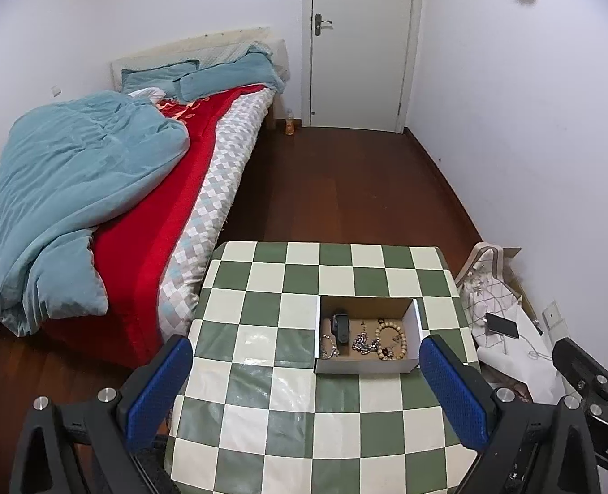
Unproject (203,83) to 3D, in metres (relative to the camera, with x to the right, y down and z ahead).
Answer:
(-0.715, -1.174, 1.614)

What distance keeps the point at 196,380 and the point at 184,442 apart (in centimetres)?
11.9

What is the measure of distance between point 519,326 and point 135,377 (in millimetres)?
1102

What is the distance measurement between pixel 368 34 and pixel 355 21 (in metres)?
0.153

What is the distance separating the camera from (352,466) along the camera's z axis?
1.069 feet

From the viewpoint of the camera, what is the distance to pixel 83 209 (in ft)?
1.735

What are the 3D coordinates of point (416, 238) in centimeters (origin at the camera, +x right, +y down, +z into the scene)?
(58.4, -4.7, 134.6)

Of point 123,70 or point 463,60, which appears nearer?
point 463,60

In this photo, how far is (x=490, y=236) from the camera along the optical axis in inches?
45.43

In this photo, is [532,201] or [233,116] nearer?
[532,201]

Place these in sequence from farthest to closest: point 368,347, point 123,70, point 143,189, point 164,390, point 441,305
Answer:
point 123,70
point 143,189
point 441,305
point 368,347
point 164,390

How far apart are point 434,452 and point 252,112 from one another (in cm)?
154.3

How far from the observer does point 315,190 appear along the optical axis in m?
1.609

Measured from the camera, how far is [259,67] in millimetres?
1688

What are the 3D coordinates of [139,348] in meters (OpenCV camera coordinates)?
(-0.408, 0.248, 0.557)

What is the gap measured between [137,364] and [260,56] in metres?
2.092

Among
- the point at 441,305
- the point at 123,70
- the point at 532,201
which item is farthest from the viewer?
the point at 123,70

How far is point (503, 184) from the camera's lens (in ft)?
3.354

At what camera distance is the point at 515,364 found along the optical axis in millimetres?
592

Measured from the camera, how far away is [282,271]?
23.91 inches

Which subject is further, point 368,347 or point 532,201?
point 532,201

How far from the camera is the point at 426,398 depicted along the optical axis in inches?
15.81

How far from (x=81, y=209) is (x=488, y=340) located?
127.3 centimetres
